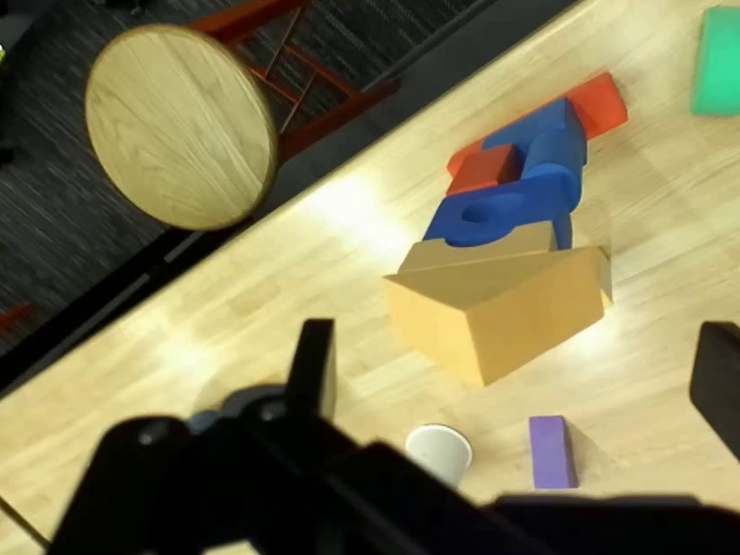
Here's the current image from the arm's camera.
camera depth of the spot at pixel (x=470, y=413):
74.6cm
depth difference (the spot at pixel (x=321, y=196) farther than the spot at pixel (x=402, y=304)):
35.6cm
distance from the spot at pixel (x=55, y=250) to the spot at pixel (x=470, y=413):
186.8cm
the spot at pixel (x=534, y=146) camera depth:
44.3cm
range to the spot at pixel (x=19, y=492):
110.2cm
